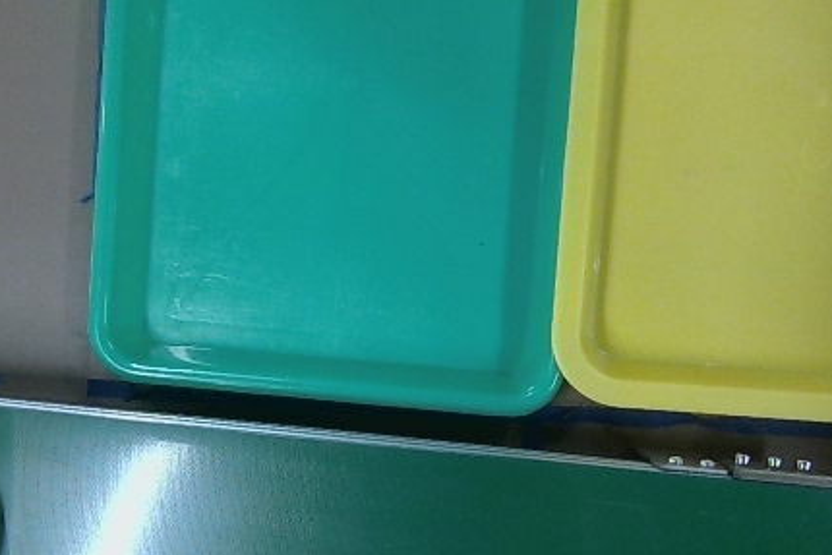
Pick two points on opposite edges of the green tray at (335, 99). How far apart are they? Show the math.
Physical size ≈ 24.2 cm
Edges: (101, 146), (563, 168)
Size in pixels = √((563 - 101)² + (168 - 146)²) = 463 px
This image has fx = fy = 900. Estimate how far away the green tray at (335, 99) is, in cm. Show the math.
Depth = focal length · physical size / size in pixels = 900 · 24.2 / 463 = 47.0 cm
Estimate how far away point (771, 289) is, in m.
0.476
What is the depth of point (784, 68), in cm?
46.6
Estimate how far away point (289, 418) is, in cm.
50.0
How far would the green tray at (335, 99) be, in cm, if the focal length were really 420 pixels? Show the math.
Depth = focal length · physical size / size in pixels = 420 · 24.2 / 463 = 22.0 cm
